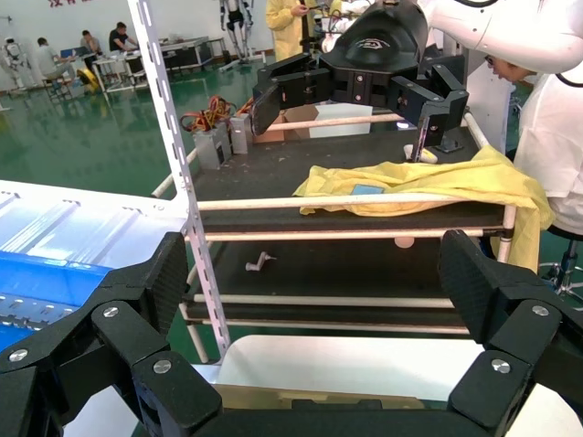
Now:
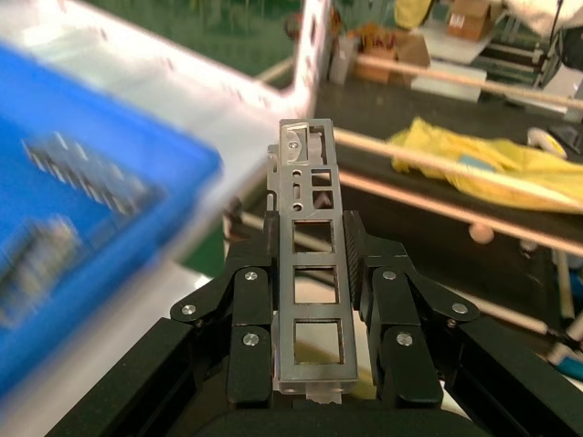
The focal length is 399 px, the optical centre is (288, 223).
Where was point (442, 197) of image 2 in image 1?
[347, 225]
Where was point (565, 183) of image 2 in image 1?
[432, 184]
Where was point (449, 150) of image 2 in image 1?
[342, 185]
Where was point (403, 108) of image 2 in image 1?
[302, 159]
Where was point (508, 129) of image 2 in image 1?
[390, 150]
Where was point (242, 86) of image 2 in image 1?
[138, 203]
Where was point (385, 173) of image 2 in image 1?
[295, 221]
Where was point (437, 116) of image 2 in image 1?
[331, 158]
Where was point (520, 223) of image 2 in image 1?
[414, 226]
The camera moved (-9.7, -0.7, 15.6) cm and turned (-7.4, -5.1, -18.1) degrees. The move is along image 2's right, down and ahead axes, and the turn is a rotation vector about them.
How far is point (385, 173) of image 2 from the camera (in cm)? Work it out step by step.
Match in image 1: (295, 221)
Lens distortion: small
Corrected for the turn = (295, 221) rotated by (7.4, 5.1, 18.1) degrees = (339, 178)
Parallax in x = 339 − 385 = -46 px
Pixels from centre = 339 − 288 = 51 px
Depth = (focal length × move right − pixels from centre × move ahead) / parallax = (399 × (-9.7) − 51 × 15.6) / (-46) = (-3870.3 − 795.6) / (-46) = -4665.9 / (-46) = 101.4 cm
